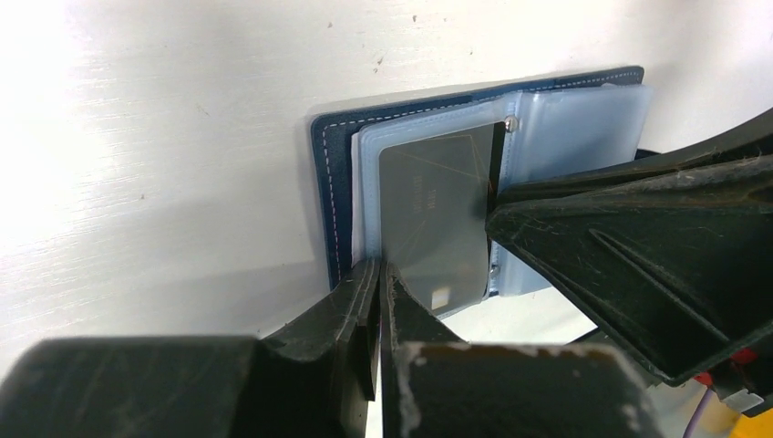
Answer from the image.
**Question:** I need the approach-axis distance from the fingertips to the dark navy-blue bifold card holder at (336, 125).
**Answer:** 0.021 m

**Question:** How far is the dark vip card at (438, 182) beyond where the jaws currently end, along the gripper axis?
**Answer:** 0.024 m

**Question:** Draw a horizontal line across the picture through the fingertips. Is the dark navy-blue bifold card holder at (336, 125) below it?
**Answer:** no

